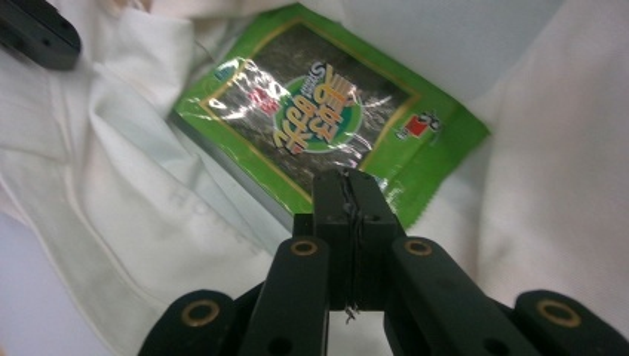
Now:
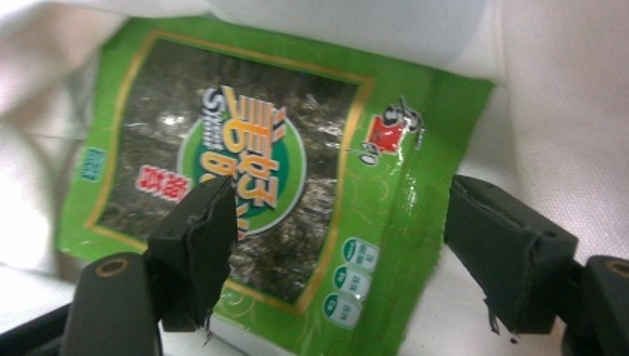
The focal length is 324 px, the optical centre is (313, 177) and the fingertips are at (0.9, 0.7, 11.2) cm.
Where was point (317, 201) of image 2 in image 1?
[357, 148]
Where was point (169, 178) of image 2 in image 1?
[268, 100]
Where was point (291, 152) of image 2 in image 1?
[354, 116]
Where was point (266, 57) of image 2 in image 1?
[362, 58]
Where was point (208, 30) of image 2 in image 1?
[333, 30]
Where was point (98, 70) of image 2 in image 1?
[250, 24]
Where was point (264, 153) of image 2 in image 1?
[336, 110]
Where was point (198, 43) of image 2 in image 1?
[323, 35]
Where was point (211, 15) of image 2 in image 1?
[339, 23]
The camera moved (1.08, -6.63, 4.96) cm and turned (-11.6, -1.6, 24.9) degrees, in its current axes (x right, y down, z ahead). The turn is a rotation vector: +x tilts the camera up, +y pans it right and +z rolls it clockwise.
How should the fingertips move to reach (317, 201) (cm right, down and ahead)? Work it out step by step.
Same point in image 1: (357, 148)
Lens distortion: small
Without the rotation = (357, 148) rotated by (11.6, 1.6, -24.9) degrees = (337, 63)
Disparity in y = 63 - 201 = -138 px
Pixels from centre = 63 - 177 = -114 px
Depth = (focal length · move down - pixels from centre · move ahead) / disparity = (324 · (-6.63) - (-114) · 4.96) / (-138) = (-2148.12 - (-565.44)) / (-138) = -1582.68 / (-138) = 11.5 cm
Right of the camera = (x - centre x) · depth / focal length = (317 - 313) · 11.5 / 324 = 0.1 cm
Down from the camera = (y - centre y) · depth / focal length = (201 - 177) · 11.5 / 324 = 0.9 cm
Offset = (right, down, depth) - fingertips = (0.1, 0.9, 11.5) - (0.9, 0.7, 11.2) = (-0.8, 0.2, 0.3) cm
Between the fingers? yes
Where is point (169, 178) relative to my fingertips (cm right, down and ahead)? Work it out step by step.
Same point in image 1: (268, 100)
Lens distortion: small
Without the rotation = (268, 100) rotated by (11.6, 1.6, -24.9) degrees = (230, 56)
Disparity in y = 56 - 178 = -122 px
Pixels from centre = 56 - 177 = -121 px
Depth = (focal length · move down - pixels from centre · move ahead) / disparity = (324 · (-6.63) - (-121) · 4.96) / (-122) = (-2148.12 - (-600.16)) / (-122) = -1547.96 / (-122) = 12.7 cm
Right of the camera = (x - centre x) · depth / focal length = (169 - 313) · 12.7 / 324 = -5.6 cm
Down from the camera = (y - centre y) · depth / focal length = (178 - 177) · 12.7 / 324 = 0.0 cm
Offset = (right, down, depth) - fingertips = (-5.6, 0.0, 12.7) - (0.9, 0.7, 11.2) = (-6.5, -0.7, 1.5) cm
Between the fingers? no
